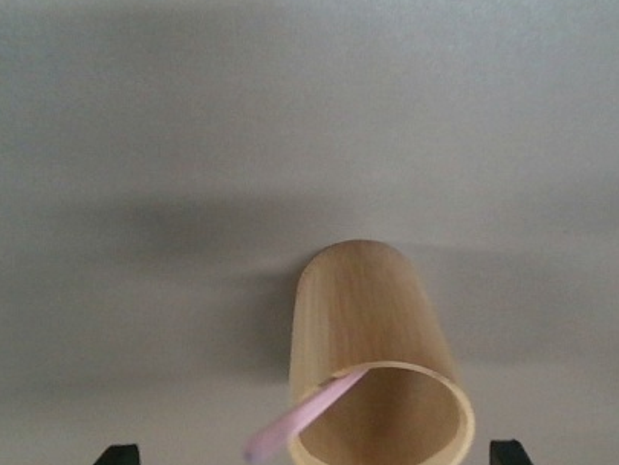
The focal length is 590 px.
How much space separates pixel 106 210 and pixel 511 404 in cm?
29.4

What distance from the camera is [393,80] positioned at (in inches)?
12.53

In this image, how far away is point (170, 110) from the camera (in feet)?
1.07

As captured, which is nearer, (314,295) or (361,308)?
(361,308)

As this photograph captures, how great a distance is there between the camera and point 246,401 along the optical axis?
0.40m

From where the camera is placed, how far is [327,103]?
0.32 m

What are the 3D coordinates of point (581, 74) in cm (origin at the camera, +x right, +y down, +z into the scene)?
(15.0, -8.8, 31.5)

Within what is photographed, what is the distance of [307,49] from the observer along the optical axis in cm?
31.3

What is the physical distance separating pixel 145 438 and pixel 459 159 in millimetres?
280

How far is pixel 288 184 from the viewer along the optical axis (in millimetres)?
342

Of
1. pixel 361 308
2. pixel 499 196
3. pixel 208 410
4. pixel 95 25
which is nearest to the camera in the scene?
pixel 361 308

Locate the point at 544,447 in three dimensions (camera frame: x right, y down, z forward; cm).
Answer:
(17.2, 15.7, 41.8)

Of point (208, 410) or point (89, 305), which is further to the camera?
point (208, 410)

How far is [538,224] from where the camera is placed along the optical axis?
35.0 cm

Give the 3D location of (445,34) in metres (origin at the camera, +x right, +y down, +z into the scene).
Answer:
(0.072, -0.105, 0.309)

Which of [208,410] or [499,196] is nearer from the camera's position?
[499,196]

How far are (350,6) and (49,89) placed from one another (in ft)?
0.54

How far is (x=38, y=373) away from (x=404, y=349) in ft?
0.85

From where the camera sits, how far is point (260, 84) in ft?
1.05

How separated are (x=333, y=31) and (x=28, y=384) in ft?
0.97

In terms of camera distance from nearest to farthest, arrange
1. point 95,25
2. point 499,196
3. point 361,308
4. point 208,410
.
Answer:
point 361,308 → point 95,25 → point 499,196 → point 208,410

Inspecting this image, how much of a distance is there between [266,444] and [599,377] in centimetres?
31.3

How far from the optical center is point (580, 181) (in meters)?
0.34
